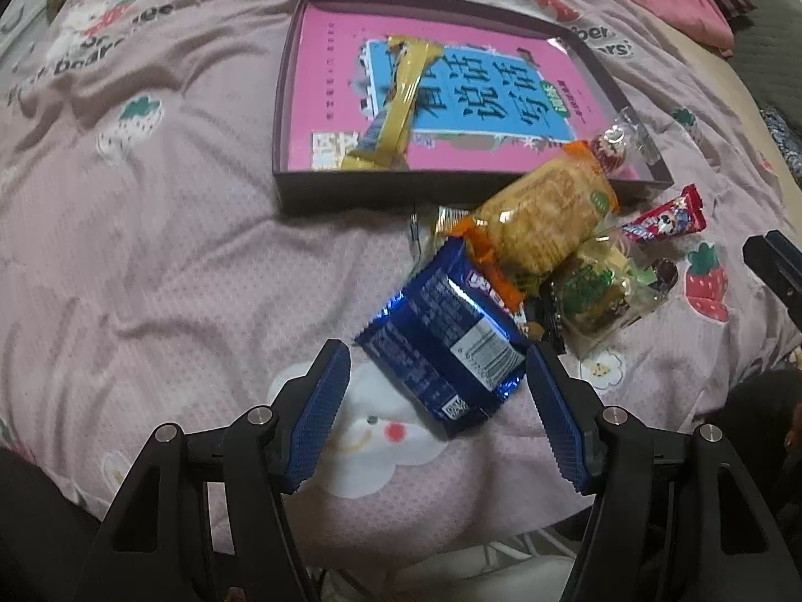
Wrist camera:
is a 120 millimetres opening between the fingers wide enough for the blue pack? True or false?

True

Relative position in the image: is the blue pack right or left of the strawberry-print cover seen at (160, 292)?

Right

